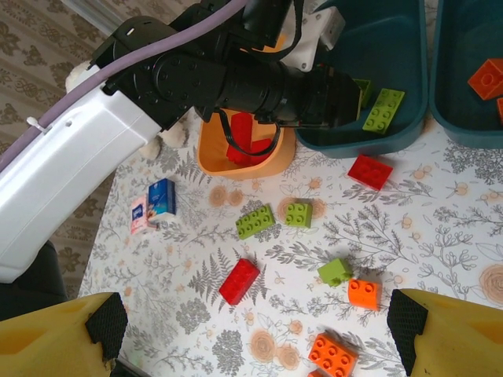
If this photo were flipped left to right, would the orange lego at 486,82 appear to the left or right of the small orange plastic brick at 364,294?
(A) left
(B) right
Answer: A
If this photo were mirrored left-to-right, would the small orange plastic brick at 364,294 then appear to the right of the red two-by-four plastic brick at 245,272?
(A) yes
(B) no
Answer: B
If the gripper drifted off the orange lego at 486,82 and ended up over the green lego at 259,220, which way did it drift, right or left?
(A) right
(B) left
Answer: B
